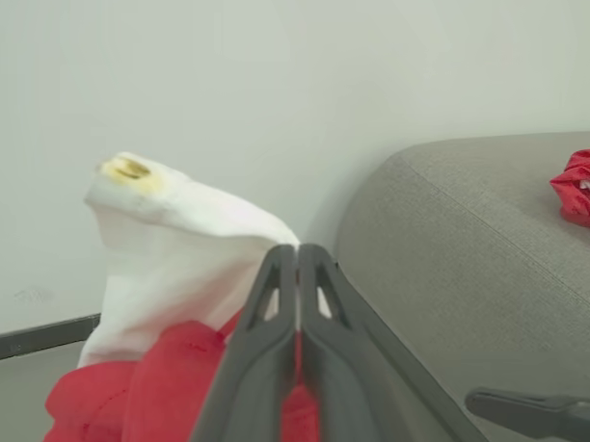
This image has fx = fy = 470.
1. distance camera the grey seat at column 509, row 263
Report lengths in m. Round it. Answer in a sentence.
The z-distance from the camera to the grey seat at column 509, row 263 is 0.53m.
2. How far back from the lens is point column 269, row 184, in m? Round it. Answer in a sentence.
Measured from the camera, point column 269, row 184 is 0.68m away.
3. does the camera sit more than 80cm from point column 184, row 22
nope
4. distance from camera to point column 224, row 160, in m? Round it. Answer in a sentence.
The camera sees point column 224, row 160 at a depth of 0.62m.
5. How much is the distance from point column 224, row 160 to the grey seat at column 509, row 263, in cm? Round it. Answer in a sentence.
The 3D distance between point column 224, row 160 and the grey seat at column 509, row 263 comes to 37cm.
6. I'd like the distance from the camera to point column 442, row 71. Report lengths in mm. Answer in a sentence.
From the lens, point column 442, row 71 is about 703mm away.
